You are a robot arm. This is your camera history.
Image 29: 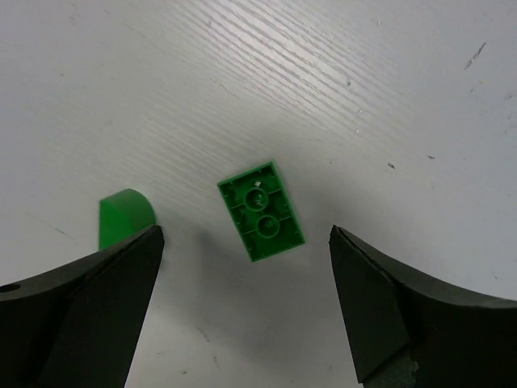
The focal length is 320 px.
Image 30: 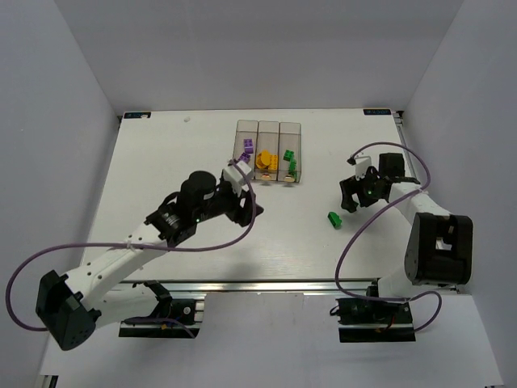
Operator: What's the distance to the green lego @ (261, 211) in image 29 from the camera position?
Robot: about 16.9 cm
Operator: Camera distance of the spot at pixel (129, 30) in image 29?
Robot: about 17.3 cm
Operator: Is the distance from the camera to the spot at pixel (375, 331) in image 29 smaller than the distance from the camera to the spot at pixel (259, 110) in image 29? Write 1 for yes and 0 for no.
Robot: 1
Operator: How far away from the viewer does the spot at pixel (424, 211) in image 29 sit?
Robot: about 18.3 cm
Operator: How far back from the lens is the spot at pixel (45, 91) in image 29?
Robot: about 18.4 cm
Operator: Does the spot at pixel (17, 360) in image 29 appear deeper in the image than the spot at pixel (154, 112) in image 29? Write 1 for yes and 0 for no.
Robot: 0
